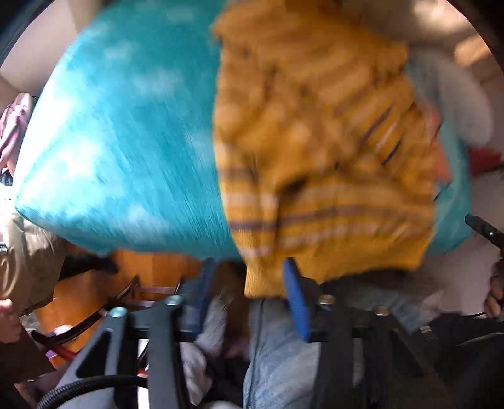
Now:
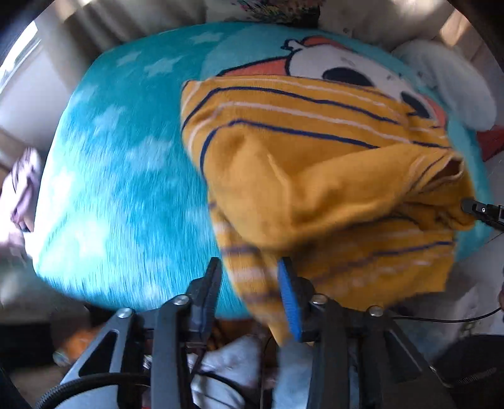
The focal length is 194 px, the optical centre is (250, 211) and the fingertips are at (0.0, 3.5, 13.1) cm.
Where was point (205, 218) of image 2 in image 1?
[205, 140]
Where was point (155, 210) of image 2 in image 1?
[153, 132]
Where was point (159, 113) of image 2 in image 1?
[173, 49]
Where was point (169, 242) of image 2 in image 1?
[163, 163]
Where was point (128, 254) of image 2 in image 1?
[117, 174]
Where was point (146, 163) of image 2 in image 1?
[152, 89]
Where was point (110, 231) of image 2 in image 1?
[102, 151]
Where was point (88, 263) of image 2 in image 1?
[71, 187]
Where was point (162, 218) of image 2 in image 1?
[160, 139]
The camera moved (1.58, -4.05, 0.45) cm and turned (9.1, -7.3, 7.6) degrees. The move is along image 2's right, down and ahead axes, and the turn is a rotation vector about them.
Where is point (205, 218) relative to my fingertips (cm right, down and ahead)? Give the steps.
In image 1: (205, 140)
Lens distortion: too large to triangulate
Depth: about 18.7 cm
Right of the camera: about -4.5 cm
Down from the camera: about 0.7 cm
Offset = (right, down, depth) - fingertips = (-4.5, 0.7, 18.7) - (0.0, 3.5, 13.1) = (-4.5, -2.8, 5.6) cm
Between the fingers? no
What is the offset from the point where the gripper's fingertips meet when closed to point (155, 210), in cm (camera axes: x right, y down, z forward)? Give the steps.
In image 1: (153, 132)
Lens distortion: too large to triangulate
Depth: about 18.5 cm
Right of the camera: about -10.0 cm
Down from the camera: about 0.0 cm
Offset = (right, down, depth) - fingertips = (-10.0, 0.0, 18.5) - (0.0, 3.5, 13.1) = (-10.0, -3.5, 5.4) cm
Between the fingers? no
